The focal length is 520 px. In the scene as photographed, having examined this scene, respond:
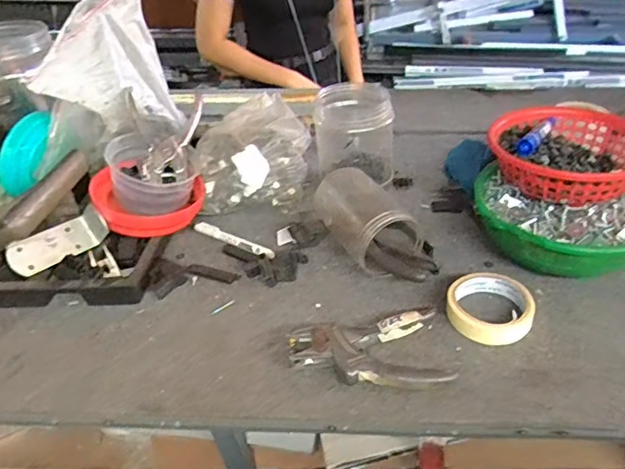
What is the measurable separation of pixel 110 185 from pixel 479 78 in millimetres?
1451

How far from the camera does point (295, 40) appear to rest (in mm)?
1376

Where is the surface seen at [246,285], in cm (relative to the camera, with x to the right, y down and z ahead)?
(-8.3, 6.4, 66.0)

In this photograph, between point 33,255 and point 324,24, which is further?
point 324,24

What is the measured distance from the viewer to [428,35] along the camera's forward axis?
225.7cm

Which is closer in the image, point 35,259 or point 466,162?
point 35,259

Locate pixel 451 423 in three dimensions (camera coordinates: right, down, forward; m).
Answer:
(0.130, 0.176, 0.476)

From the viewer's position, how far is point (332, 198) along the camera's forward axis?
710 millimetres

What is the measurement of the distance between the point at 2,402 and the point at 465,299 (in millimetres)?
506

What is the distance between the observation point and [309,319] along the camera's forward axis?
60.6 cm

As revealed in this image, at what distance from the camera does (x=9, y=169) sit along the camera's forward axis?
0.789m

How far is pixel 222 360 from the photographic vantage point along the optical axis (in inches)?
22.50

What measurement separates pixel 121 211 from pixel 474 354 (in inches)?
18.35

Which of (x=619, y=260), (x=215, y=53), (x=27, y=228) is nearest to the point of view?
(x=619, y=260)

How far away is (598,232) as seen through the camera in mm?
564

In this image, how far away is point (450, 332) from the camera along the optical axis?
56.8 centimetres

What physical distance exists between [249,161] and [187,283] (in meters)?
0.196

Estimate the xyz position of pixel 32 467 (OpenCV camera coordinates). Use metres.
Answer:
(-0.386, 0.323, 0.751)

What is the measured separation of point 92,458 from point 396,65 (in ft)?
5.304

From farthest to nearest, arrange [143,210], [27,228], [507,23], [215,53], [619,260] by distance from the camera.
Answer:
[507,23] → [215,53] → [143,210] → [27,228] → [619,260]

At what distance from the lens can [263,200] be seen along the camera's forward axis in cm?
74.7

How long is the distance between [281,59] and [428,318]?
105.0cm

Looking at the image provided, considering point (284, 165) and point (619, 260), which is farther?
point (284, 165)
